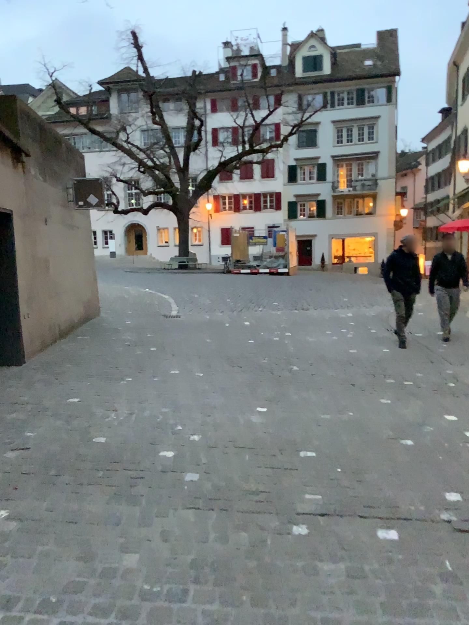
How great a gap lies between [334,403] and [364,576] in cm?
254

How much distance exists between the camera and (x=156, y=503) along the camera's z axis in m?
2.78

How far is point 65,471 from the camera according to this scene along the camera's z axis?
3.17m

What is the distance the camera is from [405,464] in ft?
11.0

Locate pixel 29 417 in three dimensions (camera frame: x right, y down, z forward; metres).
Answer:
(-1.67, 0.91, 4.21)

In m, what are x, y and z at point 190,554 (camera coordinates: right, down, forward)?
(-0.19, 1.12, 2.32)

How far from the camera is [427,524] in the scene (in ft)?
8.54

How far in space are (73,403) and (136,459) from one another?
1463 mm

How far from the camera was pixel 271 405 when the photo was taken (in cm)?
460

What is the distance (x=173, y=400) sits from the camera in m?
4.71

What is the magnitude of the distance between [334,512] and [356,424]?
1.48m

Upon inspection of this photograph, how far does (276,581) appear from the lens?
2.14m

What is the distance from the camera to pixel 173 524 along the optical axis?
8.41 ft

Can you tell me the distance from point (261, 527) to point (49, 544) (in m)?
1.00

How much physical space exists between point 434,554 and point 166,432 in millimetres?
2115

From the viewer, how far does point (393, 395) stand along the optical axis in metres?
4.89

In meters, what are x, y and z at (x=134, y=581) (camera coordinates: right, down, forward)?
(-0.41, 1.13, 2.12)
